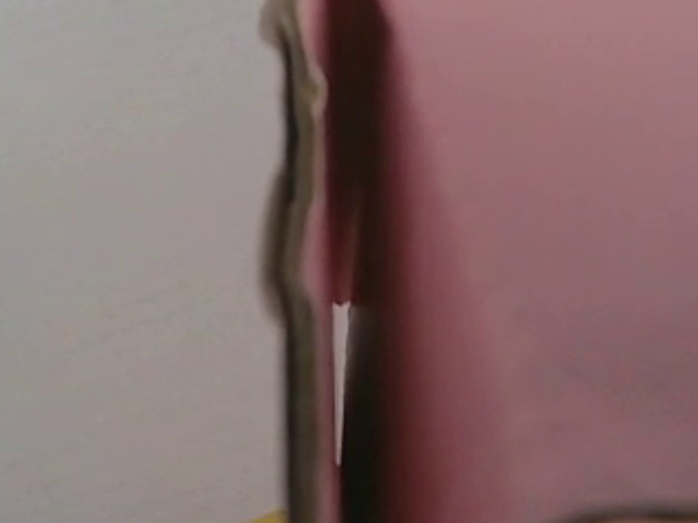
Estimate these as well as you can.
[request] Give me the depth of the point at (112, 141). Roughly is fine. Say it as you would aloud.
[reply] Eighteen centimetres.
[request] What's the distance to the point at (136, 320) from the camera position? Roughly is fine. Say it as you would aloud.
[reply] Seventeen centimetres.
[request] Could you estimate how far the point at (243, 513) is from the camera? Roughly is fine. Say it as you would aloud.
[reply] Seventeen centimetres.
[request] how far away is the point at (88, 300) from the point at (243, 513)
Roughly is fine. Say it as you would aloud.
[reply] Five centimetres.
